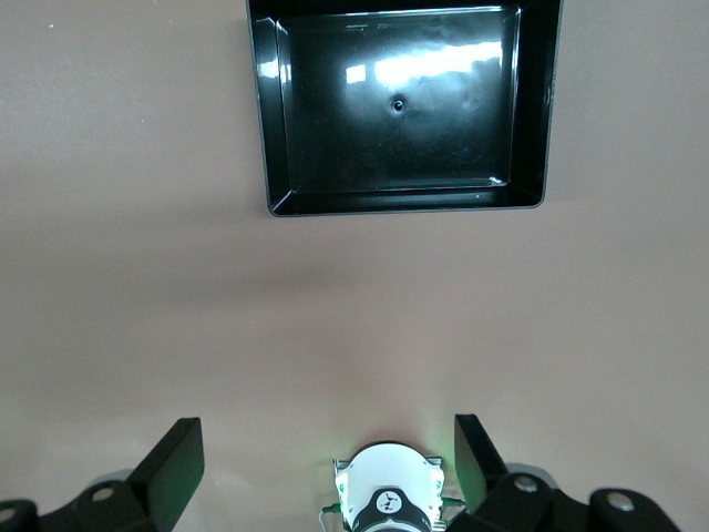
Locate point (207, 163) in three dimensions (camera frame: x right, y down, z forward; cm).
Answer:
(-20.9, -14.6, 59.7)

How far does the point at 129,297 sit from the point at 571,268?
2.214ft

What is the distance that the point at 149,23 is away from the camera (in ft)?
1.774

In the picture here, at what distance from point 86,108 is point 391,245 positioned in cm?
45.9

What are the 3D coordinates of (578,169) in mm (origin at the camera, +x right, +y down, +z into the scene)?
(301, -134, 578)

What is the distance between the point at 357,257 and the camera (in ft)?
2.078

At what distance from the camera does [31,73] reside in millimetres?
565

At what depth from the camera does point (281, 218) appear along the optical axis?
61.9cm

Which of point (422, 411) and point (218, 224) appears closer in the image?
point (218, 224)

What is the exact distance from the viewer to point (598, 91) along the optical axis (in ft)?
1.791

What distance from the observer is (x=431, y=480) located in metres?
0.711

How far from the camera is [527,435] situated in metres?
0.723

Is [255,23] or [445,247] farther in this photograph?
[445,247]

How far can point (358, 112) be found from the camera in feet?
1.865

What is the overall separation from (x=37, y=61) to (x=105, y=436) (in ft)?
2.002

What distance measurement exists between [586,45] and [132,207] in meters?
0.649

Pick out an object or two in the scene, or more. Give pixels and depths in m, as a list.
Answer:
- box (533, 110): 0.515 m

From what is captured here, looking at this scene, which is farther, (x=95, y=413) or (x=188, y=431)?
(x=95, y=413)
